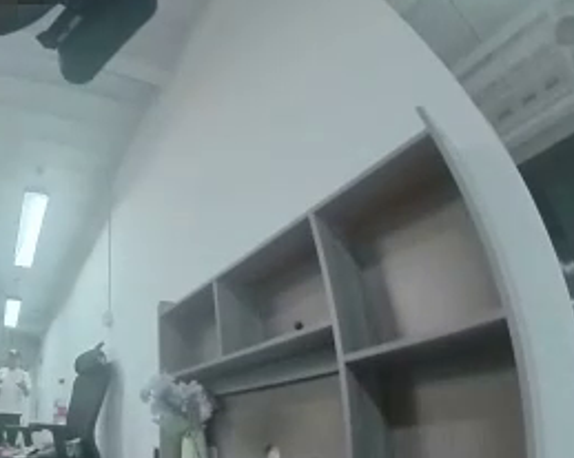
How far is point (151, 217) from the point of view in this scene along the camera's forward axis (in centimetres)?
158.9

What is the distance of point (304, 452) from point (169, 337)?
522 mm

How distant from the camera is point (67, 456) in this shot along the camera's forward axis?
1015mm

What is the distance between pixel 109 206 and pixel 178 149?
3.412ft

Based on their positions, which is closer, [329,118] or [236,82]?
[329,118]

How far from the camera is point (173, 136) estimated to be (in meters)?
1.60

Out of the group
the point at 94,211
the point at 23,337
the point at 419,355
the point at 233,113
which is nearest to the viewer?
the point at 419,355

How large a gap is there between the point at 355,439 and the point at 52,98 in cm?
232.3

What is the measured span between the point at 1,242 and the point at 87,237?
3.275ft

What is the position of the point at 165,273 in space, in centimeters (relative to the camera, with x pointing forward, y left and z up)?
(134.5, 49.0, -16.7)

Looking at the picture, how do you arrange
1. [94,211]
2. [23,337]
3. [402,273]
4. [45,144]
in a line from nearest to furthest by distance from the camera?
[402,273] < [45,144] < [94,211] < [23,337]

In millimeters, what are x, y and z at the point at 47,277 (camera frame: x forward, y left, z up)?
(2992, 2503, -379)

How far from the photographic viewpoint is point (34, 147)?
6.528ft

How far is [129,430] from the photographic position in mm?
1217

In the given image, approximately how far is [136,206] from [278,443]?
59.87 inches

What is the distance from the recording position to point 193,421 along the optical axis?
62.4 centimetres

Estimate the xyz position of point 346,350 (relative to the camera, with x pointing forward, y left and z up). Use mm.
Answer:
(530, -101, -179)

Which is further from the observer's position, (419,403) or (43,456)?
(43,456)

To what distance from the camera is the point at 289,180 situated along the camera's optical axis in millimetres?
947

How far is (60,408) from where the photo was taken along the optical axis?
1071 mm

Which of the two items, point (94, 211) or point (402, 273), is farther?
point (94, 211)

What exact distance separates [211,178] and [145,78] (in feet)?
3.09

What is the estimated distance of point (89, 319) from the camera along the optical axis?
2.03m
